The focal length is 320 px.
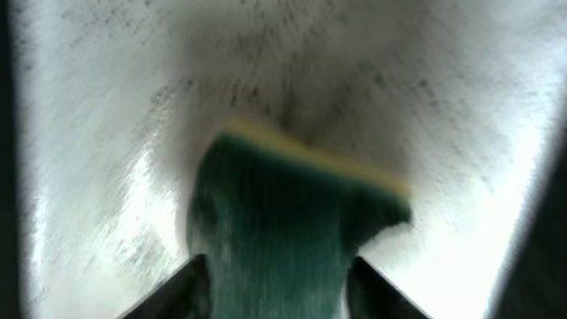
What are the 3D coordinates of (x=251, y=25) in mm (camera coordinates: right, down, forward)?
(-9, -39, 93)

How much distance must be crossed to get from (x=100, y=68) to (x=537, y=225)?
157 mm

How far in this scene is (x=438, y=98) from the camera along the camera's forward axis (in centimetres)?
10.0

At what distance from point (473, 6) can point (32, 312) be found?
0.614 feet

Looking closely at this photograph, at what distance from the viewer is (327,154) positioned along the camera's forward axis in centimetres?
10.3

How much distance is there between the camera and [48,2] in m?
0.091

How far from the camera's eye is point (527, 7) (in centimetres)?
9.5

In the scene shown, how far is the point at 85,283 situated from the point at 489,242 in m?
0.150

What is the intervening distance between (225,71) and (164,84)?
0.019m

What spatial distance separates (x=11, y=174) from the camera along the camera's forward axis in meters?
0.104

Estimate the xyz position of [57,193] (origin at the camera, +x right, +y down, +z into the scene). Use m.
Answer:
(-0.078, 0.012, 0.106)

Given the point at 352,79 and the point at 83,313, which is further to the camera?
the point at 83,313

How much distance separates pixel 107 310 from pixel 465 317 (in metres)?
0.140

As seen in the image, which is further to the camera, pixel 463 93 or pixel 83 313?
pixel 83 313

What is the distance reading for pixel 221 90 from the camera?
9.8 cm

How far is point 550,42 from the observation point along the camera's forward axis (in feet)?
0.319

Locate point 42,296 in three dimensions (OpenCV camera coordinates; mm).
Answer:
(-92, 52, 118)

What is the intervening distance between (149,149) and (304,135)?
0.167 ft

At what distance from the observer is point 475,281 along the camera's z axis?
0.119 metres

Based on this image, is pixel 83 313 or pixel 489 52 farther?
pixel 83 313

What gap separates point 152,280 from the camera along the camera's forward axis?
0.117 m
